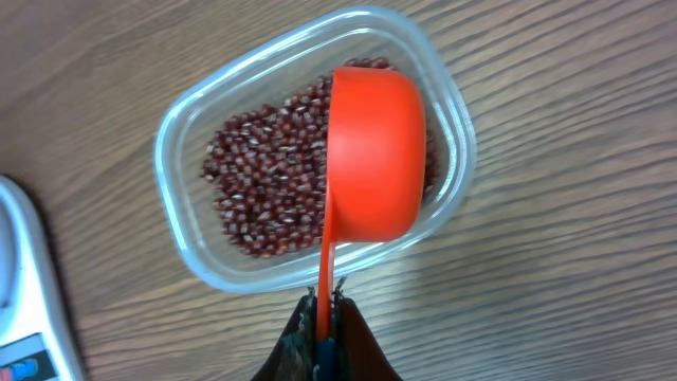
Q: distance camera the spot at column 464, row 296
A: 21.5 cm
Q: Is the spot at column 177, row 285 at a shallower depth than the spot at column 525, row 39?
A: nope
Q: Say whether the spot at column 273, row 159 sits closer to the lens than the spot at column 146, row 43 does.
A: yep
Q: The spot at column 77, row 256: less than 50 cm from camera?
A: yep
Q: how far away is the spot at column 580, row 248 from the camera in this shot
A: 20.0 cm
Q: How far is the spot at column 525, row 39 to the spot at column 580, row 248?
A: 13.0 cm
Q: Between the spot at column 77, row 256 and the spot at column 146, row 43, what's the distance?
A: 19.3 cm
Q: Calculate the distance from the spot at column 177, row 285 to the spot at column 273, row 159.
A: 14.1 cm
